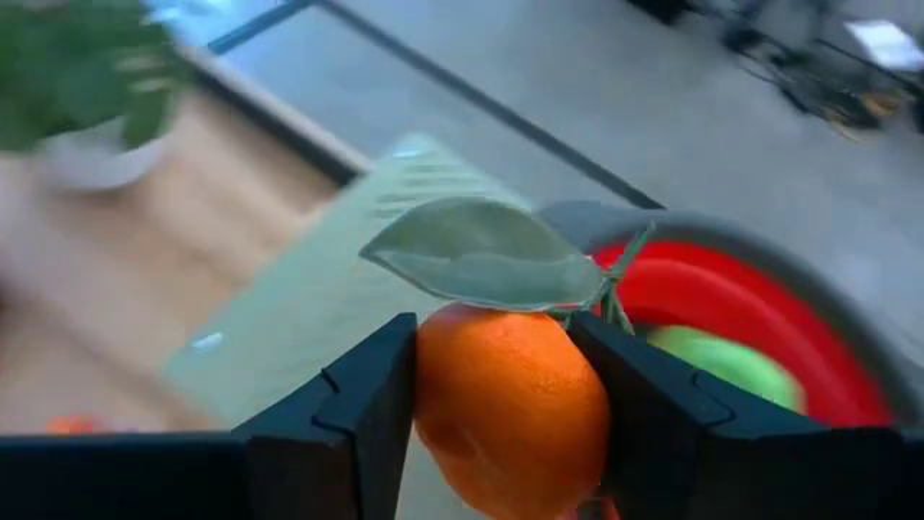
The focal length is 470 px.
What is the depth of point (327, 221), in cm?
28.6
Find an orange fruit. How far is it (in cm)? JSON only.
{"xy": [511, 406], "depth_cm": 8.2}
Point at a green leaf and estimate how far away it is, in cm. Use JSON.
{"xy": [467, 246], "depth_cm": 10.3}
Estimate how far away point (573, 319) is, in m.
0.10
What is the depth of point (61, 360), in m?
0.34
